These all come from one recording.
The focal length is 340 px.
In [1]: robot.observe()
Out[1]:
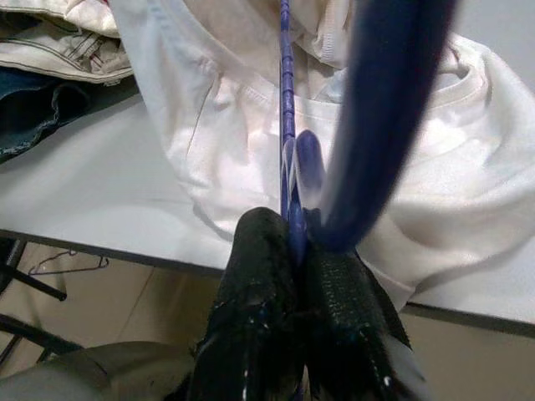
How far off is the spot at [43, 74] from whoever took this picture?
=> 0.319 m.
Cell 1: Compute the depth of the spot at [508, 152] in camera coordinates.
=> 0.176 m.
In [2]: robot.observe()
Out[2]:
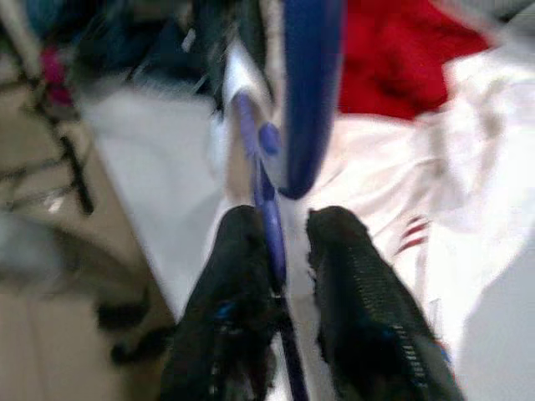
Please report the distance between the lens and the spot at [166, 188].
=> 0.315 m.
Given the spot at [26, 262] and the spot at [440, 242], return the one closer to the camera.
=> The spot at [440, 242].
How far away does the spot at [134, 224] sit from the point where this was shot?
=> 0.289 m.
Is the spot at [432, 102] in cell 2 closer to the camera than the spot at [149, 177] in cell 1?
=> No.
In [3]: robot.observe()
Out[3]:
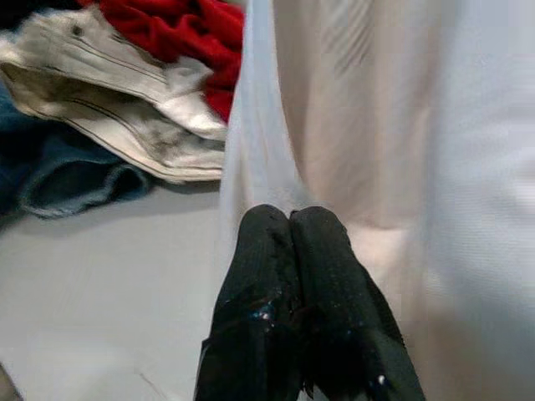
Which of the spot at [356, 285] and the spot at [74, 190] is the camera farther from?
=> The spot at [74, 190].
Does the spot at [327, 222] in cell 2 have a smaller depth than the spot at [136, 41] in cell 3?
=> Yes.
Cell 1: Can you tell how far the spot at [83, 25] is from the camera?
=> 0.316 m.
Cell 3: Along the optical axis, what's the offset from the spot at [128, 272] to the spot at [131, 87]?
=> 0.059 m.
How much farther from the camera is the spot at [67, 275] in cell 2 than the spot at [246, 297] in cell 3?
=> 0.416 m.
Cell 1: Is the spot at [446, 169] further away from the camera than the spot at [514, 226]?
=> Yes.
